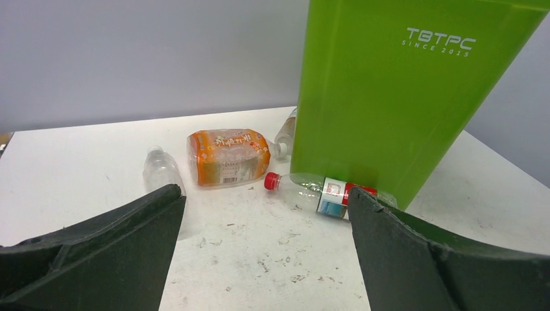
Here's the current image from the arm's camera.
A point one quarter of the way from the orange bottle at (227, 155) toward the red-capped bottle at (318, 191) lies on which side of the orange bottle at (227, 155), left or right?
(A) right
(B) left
A

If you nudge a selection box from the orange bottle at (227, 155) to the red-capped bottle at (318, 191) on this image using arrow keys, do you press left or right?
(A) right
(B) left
A

